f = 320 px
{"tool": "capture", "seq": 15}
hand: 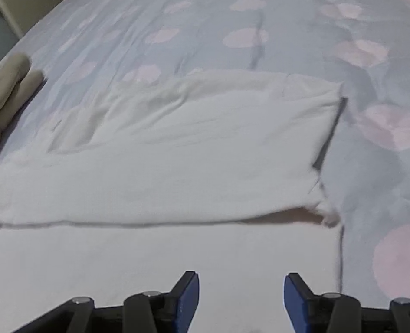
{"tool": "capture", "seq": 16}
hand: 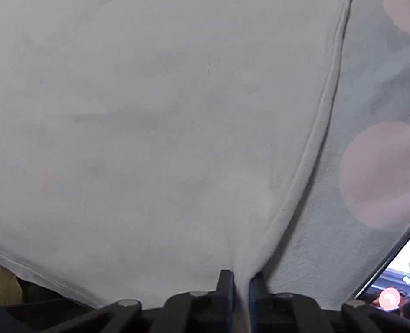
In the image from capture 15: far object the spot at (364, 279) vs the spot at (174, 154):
spot at (174, 154)
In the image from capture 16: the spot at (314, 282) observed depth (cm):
15
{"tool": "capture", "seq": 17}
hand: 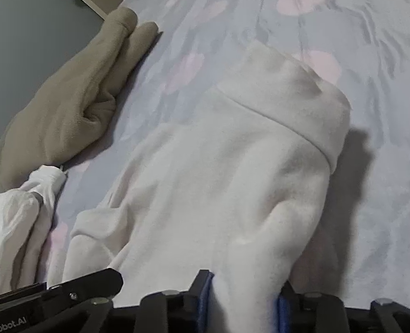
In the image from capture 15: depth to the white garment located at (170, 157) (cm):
33
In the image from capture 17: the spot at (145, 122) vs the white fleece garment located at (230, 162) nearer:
white fleece garment located at (230, 162)
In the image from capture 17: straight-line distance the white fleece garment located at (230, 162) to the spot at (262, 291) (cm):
7
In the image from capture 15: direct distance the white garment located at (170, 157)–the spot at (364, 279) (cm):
22
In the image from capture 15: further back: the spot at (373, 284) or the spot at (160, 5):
spot at (160, 5)
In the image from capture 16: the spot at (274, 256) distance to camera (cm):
16
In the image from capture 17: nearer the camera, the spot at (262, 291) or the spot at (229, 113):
spot at (262, 291)
